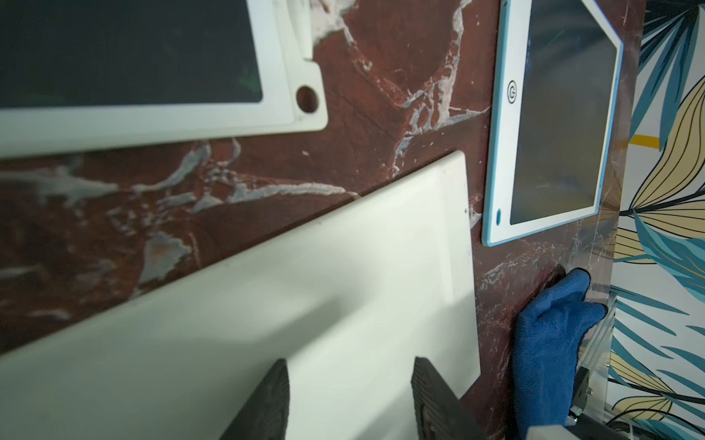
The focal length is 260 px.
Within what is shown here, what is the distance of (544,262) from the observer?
10.23 inches

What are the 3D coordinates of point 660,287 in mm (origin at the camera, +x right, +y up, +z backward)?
(570, -118, -486)

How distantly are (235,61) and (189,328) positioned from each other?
74 mm

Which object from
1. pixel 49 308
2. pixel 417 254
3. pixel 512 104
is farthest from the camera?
pixel 512 104

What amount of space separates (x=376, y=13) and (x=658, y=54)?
588mm

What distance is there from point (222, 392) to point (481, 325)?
178 millimetres

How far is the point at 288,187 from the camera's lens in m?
0.093

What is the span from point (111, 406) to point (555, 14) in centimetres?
30.7

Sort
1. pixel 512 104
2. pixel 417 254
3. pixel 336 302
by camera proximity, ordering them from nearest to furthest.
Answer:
1. pixel 336 302
2. pixel 417 254
3. pixel 512 104

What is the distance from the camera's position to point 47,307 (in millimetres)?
61

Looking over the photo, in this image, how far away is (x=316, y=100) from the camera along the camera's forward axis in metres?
0.089

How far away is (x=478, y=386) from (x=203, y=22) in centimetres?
26.1

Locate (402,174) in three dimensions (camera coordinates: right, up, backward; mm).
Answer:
(24, 20, -126)

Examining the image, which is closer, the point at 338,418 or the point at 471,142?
the point at 338,418

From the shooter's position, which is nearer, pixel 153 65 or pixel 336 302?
pixel 153 65

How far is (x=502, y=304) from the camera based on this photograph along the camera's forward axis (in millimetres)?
213

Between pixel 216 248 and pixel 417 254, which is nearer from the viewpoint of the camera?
pixel 216 248

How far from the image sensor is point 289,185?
93 mm

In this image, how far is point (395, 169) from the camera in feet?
0.402

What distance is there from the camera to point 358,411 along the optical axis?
0.412ft

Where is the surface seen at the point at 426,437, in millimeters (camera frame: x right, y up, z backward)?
(23, -63, -81)

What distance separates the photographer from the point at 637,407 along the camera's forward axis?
1.849 feet

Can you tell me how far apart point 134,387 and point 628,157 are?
70.1cm
